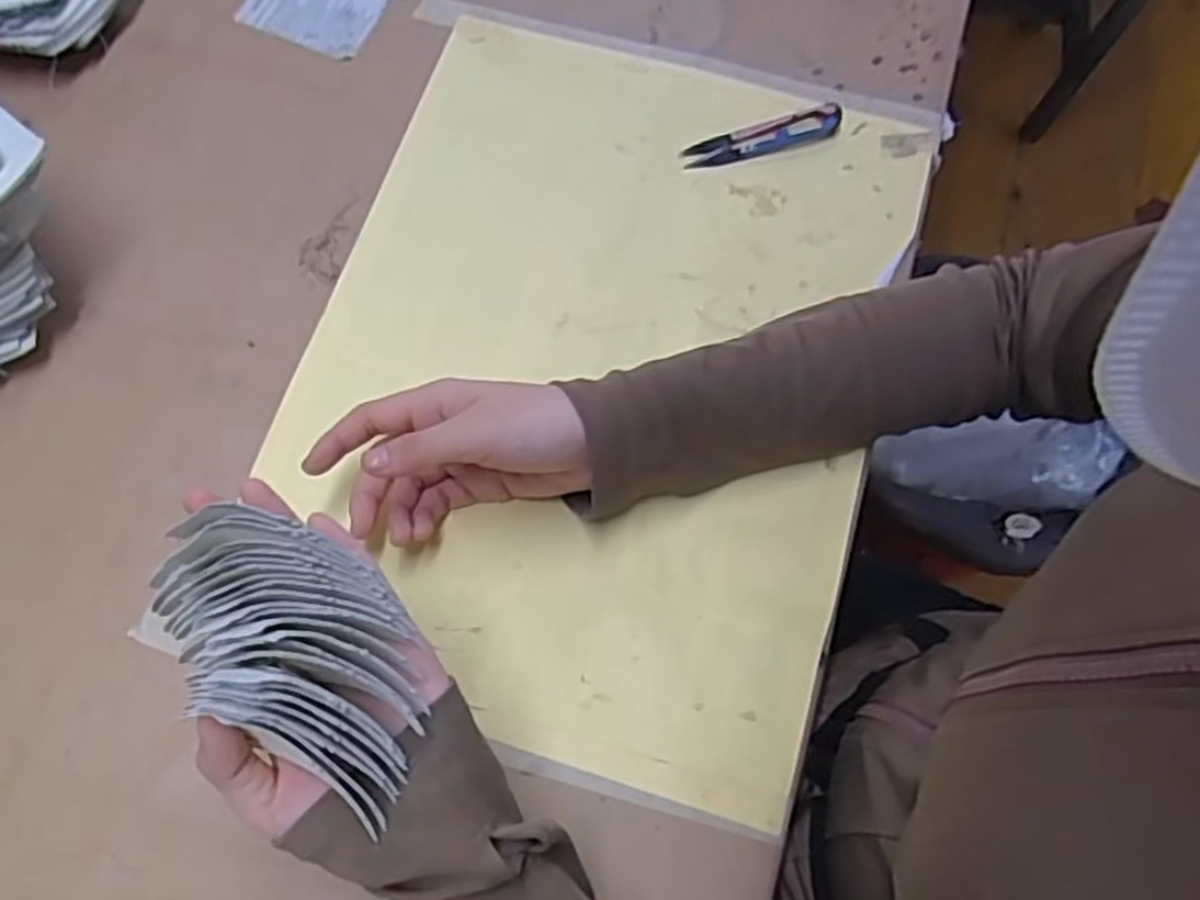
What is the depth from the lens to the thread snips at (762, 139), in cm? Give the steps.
Opposite edges: (682, 162), (842, 117)
Physical size across the line of sight ≈ 10.3 cm
Apparent size = sqrt((842 - 682)^2 + (162 - 117)^2) = 166 px
Focal length ≈ 840 px
Depth = focal length * physical size / apparent size = 840 * 10.3 / 166 = 52.1 cm
